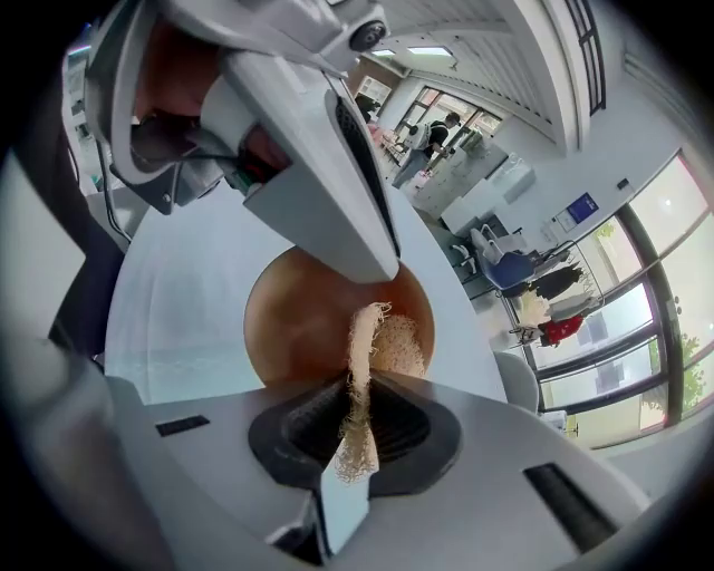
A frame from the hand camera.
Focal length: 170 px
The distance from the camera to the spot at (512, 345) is 2.05 m.
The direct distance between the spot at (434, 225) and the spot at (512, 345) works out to 2.34 m.
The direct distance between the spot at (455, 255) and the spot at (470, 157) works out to 1.87 m.
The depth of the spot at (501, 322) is 2.15 m.
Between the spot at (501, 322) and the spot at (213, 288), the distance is 3.16 m.
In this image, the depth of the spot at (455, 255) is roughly 2.26 m.
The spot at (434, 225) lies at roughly 2.56 m from the camera.
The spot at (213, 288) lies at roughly 0.17 m from the camera.
